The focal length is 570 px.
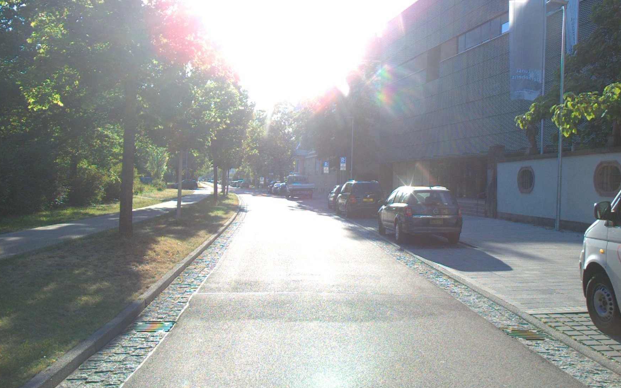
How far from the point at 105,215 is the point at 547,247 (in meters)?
15.3

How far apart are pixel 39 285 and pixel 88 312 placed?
1463 mm

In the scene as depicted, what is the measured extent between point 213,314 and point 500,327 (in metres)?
3.42

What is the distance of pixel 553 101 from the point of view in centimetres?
1943

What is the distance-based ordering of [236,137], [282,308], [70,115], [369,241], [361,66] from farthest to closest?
[361,66]
[236,137]
[70,115]
[369,241]
[282,308]

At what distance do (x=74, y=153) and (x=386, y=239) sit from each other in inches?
665

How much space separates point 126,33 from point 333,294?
5312 millimetres

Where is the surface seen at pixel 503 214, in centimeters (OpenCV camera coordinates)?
(817, 84, 2413)

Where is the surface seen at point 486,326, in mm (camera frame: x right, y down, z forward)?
(2029, 1462, 6599)

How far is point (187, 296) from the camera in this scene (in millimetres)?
8172

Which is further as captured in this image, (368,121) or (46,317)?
(368,121)

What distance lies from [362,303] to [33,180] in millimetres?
15042

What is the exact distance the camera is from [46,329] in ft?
19.0

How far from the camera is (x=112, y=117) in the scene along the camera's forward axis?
22826 mm

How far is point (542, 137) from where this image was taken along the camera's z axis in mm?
24240

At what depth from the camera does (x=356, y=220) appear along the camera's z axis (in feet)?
78.4

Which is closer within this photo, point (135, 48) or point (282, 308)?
point (282, 308)

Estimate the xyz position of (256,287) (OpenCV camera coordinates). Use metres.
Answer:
(-0.82, 1.34, 8.67)

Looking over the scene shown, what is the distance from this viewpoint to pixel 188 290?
860 cm

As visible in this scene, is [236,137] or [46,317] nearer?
[46,317]

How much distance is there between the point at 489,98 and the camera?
114 ft

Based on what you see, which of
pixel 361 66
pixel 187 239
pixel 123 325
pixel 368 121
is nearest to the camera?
pixel 123 325

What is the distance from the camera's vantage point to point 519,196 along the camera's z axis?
74.1 feet
